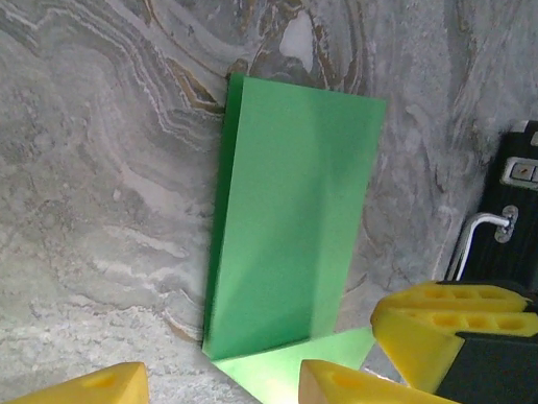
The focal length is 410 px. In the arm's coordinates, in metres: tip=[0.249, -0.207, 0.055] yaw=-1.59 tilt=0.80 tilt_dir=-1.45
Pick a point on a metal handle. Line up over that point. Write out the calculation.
Metal handle: at (506, 222)
Where the gripper would land: (116, 312)
Gap right in the image: about 0.387 m
Gap up in the image: about -0.059 m (as if seen from straight overhead; perspective puts the point's pixel above the landing spot)
Image right, in the arm's axes = (cos(yaw), sin(yaw)) = (cos(-1.59), sin(-1.59)) = (-0.019, -1.000)
Image up, in the arm's axes = (-sin(yaw), cos(yaw)) = (1.000, -0.019)
Move = gap right * image right + gap up * image up = 0.387 * (-0.019, -1.000) + (-0.059) * (1.000, -0.019) = (-0.066, -0.386) m
Target = tip + move = (0.249, -0.207) + (-0.066, -0.386) = (0.183, -0.593) m
Length of the move = sqrt((-0.066)^2 + (-0.386)^2) = 0.392 m
Lined up before moving (within 0.02 m)? 0.392 >= 0.02, so no
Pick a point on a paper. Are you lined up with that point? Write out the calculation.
Paper: at (299, 144)
Where the gripper would land: (116, 312)
Gap right in the image: about 0.079 m
Gap up in the image: about 0.042 m
Image right, in the arm's axes = (cos(yaw), sin(yaw)) = (cos(-1.59), sin(-1.59)) = (-0.019, -1.000)
Image up, in the arm's axes = (-sin(yaw), cos(yaw)) = (1.000, -0.019)
Move = gap right * image right + gap up * image up = 0.079 * (-0.019, -1.000) + 0.042 * (1.000, -0.019) = (0.040, -0.080) m
Target = tip + move = (0.249, -0.207) + (0.040, -0.080) = (0.289, -0.287) m
Length of the move = sqrt(0.040^2 + (-0.080)^2) = 0.089 m
Lined up (within 0.02 m)? 0.089 >= 0.02, so no
